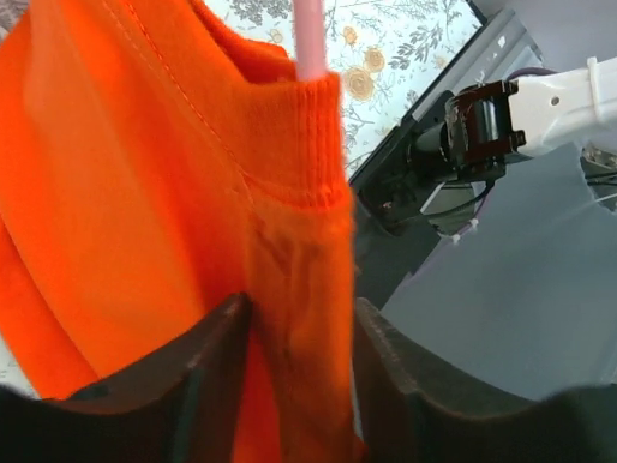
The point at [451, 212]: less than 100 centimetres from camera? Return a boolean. true
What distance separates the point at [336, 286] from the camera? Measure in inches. 4.4 inches
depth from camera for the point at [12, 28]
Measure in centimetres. 37.4 centimetres
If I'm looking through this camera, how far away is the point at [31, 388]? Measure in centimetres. 35.3 centimetres
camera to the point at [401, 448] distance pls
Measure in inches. 2.9 inches
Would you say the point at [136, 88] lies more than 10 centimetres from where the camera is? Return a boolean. true
